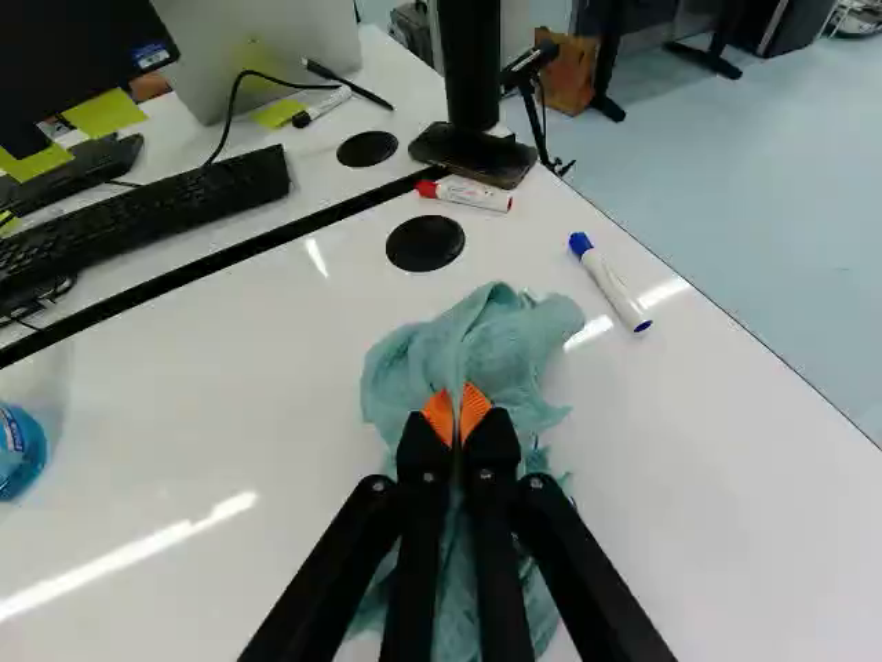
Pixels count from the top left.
What's the actual width across the black disc at x=427, y=242? Round it. Answer: About 9 centimeters.
Which one is closer to the lens, the black disc at x=427, y=242 or the blue-capped marker at x=629, y=311, in this image? Answer: The blue-capped marker.
Estimate the distance that separates the blue-capped marker at x=629, y=311 and the black disc at x=427, y=242. Round it. Answer: About 22 centimeters.
